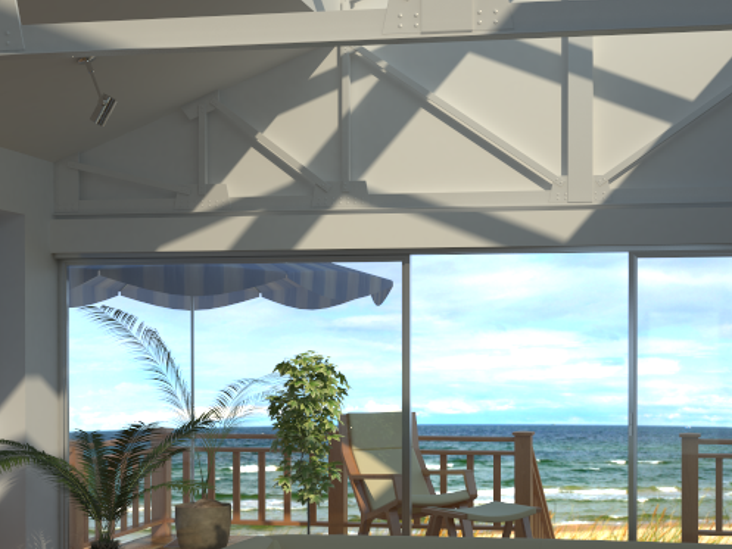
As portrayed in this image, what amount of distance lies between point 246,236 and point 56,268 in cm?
126

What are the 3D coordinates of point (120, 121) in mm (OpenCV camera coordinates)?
(-1430, -888, 7877)

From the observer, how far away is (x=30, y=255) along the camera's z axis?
7869mm

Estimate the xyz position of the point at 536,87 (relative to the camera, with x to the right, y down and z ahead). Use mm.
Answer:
(981, -1069, 7517)

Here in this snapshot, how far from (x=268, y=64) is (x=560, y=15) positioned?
178 inches

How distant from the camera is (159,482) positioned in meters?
7.98

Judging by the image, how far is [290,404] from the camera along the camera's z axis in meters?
6.85

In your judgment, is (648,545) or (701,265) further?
(701,265)

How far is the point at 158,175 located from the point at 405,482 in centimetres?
238

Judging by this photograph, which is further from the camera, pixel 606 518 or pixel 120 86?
pixel 606 518

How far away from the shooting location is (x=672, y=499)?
7.15 meters

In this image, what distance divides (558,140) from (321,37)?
4025mm

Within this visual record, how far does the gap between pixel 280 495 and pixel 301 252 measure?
1.45 metres

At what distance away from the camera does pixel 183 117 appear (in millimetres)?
8045

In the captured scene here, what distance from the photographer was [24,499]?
7727 millimetres

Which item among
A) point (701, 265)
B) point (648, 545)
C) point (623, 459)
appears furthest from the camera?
point (623, 459)

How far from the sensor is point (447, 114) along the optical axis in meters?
7.64

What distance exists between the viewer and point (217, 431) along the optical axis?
25.9 ft

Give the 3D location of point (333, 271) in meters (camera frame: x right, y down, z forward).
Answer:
(-0.19, -0.01, 7.78)

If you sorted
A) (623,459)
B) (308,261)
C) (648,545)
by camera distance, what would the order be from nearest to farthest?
1. (648,545)
2. (308,261)
3. (623,459)

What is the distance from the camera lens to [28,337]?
7819mm

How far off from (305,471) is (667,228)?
7.88 ft

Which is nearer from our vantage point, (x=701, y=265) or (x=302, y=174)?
(x=701, y=265)
